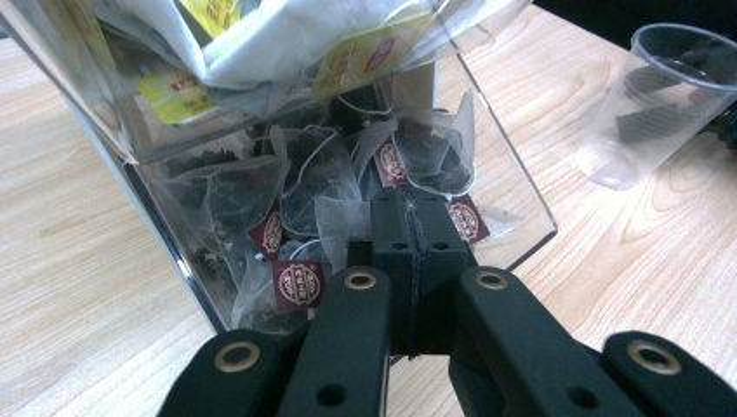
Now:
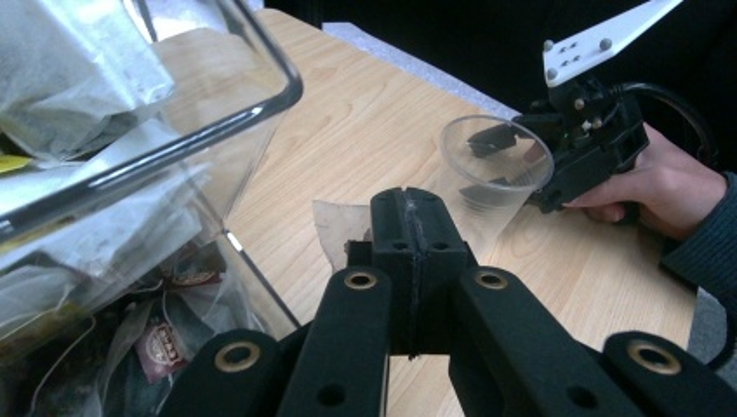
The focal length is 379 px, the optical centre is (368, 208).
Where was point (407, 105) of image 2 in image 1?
[552, 42]
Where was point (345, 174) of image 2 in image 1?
[491, 95]
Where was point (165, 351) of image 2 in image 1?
[393, 166]
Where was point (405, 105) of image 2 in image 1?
[550, 42]
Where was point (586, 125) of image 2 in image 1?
out of view
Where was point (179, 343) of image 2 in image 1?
[402, 164]
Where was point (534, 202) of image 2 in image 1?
[714, 128]
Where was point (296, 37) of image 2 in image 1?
out of view
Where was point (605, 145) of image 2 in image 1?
out of view
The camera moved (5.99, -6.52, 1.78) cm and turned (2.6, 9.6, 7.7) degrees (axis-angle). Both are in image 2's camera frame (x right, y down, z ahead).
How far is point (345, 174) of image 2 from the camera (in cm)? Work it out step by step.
Same point in image 1: (491, 95)
Lens distortion: small
With the camera's turn undone = (491, 95) rotated by (-2.6, -9.6, -7.7) degrees = (409, 107)
Parallax in y = 107 - 174 = -67 px
Pixels from centre = 107 - 208 = -101 px
Depth = (focal length * move down - pixels from centre * move ahead) / parallax = (379 * (-6.52) - (-101) * 1.78) / (-67) = (-2471.08 - (-179.78)) / (-67) = -2291.3 / (-67) = 34.2 cm
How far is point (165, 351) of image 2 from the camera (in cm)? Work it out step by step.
Same point in image 1: (393, 166)
Lens distortion: small
With the camera's turn undone = (393, 166) rotated by (-2.6, -9.6, -7.7) degrees = (325, 184)
Parallax in y = 184 - 351 = -167 px
Pixels from centre = 184 - 208 = -24 px
Depth = (focal length * move down - pixels from centre * move ahead) / parallax = (379 * (-6.52) - (-24) * 1.78) / (-167) = (-2471.08 - (-42.72)) / (-167) = -2428.36 / (-167) = 14.5 cm
